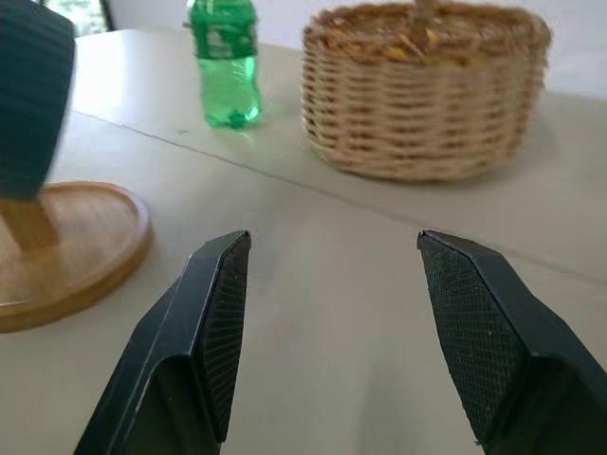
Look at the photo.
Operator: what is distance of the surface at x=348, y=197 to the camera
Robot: Estimated at 30 centimetres.
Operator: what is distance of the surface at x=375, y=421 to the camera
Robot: Estimated at 15 centimetres.
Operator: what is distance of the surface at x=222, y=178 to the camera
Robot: Estimated at 33 centimetres.
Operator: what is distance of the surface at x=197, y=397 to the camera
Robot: Estimated at 6 centimetres.
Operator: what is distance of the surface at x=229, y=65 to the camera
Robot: Estimated at 35 centimetres.
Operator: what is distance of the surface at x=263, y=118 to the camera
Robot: Estimated at 45 centimetres.
